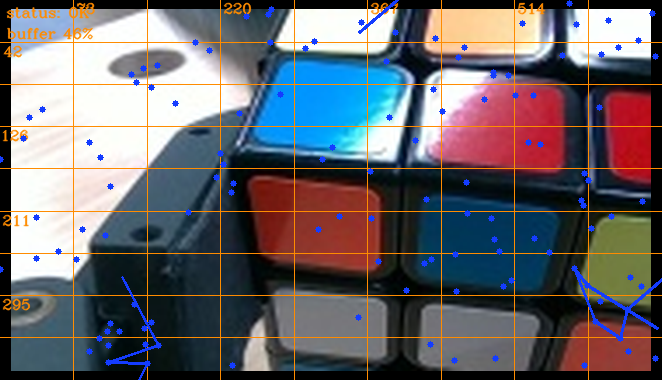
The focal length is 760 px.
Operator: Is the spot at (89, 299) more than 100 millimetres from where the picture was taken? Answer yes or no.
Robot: no
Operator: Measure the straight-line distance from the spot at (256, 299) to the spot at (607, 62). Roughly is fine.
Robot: 55 millimetres
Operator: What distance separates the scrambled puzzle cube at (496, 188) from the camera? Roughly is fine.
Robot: 83 millimetres
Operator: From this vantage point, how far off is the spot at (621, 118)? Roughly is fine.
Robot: 86 millimetres
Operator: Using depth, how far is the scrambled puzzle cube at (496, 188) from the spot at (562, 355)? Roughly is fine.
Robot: 30 millimetres
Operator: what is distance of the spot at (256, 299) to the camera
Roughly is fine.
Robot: 104 millimetres
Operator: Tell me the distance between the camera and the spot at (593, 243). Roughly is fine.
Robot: 84 millimetres
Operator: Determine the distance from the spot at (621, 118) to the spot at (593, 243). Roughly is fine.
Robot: 15 millimetres
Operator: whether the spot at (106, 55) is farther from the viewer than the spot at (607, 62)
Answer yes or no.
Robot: yes
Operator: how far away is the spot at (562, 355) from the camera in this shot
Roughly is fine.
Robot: 99 millimetres
